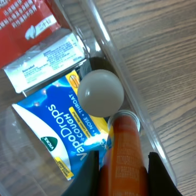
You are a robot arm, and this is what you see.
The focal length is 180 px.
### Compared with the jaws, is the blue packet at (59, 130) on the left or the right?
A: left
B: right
A

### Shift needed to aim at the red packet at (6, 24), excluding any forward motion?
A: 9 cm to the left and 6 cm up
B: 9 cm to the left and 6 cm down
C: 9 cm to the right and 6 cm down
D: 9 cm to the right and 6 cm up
A

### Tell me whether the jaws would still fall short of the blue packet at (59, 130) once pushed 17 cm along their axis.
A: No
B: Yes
A

